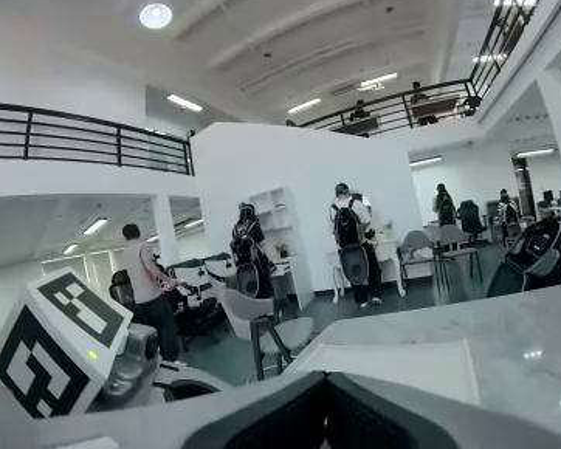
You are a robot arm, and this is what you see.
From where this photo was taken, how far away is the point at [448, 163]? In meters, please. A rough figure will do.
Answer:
It's 4.60m away.
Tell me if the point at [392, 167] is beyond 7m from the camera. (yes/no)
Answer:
no
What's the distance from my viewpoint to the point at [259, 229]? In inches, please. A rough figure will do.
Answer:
Around 127in.
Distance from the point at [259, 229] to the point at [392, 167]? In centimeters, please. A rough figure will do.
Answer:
About 207cm, straight-line.
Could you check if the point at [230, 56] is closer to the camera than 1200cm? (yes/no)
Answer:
yes
